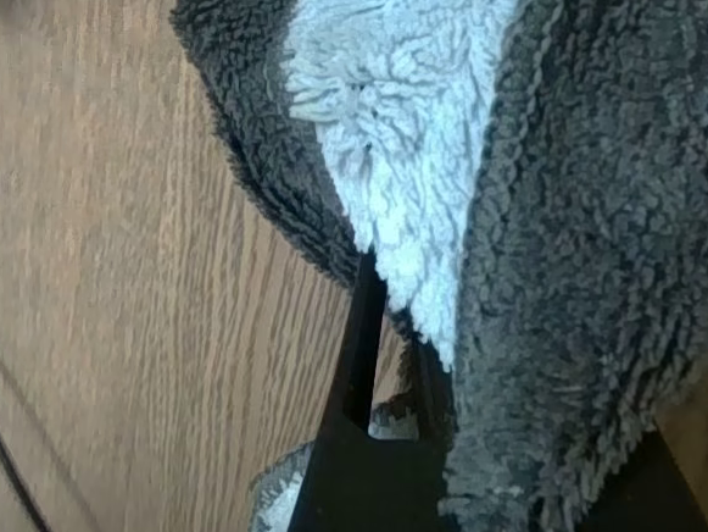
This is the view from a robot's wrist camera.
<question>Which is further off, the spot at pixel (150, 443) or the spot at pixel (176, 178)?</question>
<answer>the spot at pixel (150, 443)</answer>
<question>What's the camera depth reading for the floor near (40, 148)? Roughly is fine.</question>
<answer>295 mm</answer>
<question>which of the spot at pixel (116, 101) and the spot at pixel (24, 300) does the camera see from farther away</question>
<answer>the spot at pixel (24, 300)</answer>
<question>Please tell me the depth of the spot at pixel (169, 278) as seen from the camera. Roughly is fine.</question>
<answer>276 mm</answer>
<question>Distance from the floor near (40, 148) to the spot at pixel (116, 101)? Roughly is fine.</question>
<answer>53 mm</answer>
